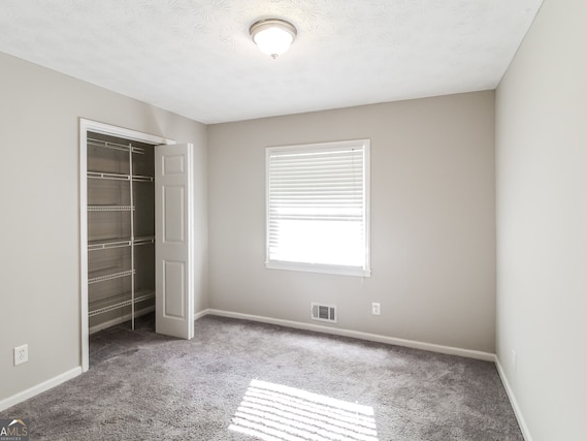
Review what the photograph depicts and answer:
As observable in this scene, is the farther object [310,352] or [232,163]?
[232,163]

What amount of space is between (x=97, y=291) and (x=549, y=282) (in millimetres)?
4320

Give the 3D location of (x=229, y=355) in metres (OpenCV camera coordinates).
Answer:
(-0.61, 1.29, 3.28)

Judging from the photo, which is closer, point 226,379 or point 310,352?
point 226,379

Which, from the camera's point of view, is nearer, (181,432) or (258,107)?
(181,432)

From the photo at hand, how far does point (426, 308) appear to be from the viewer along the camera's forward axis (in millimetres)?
3412

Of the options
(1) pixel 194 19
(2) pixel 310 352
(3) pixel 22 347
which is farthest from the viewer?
(2) pixel 310 352

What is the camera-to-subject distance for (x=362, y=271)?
368 centimetres

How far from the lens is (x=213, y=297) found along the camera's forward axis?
15.0 feet

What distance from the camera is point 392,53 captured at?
2444 mm

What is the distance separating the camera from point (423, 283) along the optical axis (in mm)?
3420

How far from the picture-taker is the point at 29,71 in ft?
8.42

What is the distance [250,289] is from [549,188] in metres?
3.32

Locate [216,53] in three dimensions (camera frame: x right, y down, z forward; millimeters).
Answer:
(-553, -1194, 2450)

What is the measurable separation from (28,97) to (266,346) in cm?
294

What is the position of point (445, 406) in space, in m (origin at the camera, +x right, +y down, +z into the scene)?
(1.07, 1.32, 2.43)

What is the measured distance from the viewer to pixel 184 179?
12.0ft

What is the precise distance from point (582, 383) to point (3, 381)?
3386 millimetres

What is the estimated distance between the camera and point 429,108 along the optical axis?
3.35m

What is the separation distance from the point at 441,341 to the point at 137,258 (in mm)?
3753

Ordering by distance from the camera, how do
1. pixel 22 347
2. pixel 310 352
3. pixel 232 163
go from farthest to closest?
1. pixel 232 163
2. pixel 310 352
3. pixel 22 347

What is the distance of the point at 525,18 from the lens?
1.99 metres

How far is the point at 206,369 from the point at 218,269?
166cm
